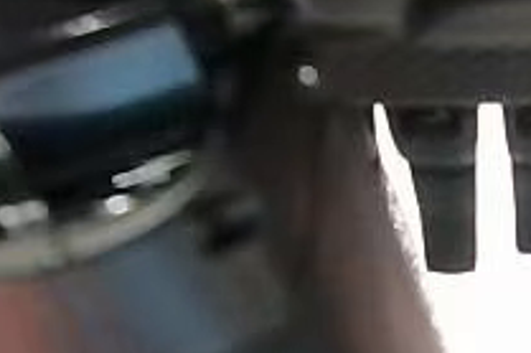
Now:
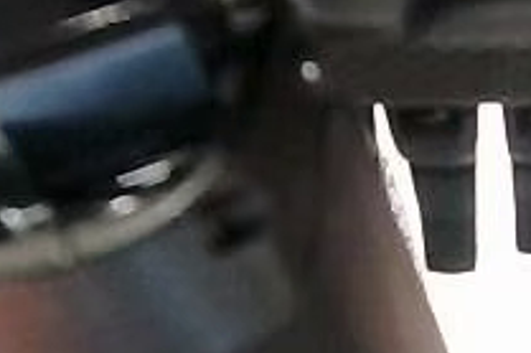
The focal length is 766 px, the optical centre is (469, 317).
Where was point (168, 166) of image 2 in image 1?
moved
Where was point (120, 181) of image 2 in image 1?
moved
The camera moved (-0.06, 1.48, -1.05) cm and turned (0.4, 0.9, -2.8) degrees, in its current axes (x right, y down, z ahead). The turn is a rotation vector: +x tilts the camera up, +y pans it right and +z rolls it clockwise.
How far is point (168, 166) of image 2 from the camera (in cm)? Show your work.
In image 1: it moved, so can't triangulate
Estimated depth ≈ 7.7 cm
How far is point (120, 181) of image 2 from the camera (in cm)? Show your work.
In image 1: it moved, so can't triangulate
Estimated depth ≈ 7.8 cm
